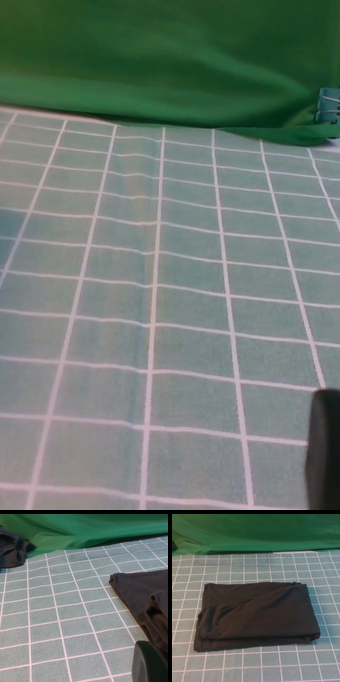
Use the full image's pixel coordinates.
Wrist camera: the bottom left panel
Q1. the camera and the surface at (70, 593) less than 70 centimetres apart? Write 1 for yes and 0 for no.
A1. 1

Q2. the camera and the surface at (34, 616) less than 80 centimetres apart? Write 1 for yes and 0 for no.
A2. 1

Q3. the camera and the surface at (50, 634) less than 20 centimetres apart? Write 1 for yes and 0 for no.
A3. 0

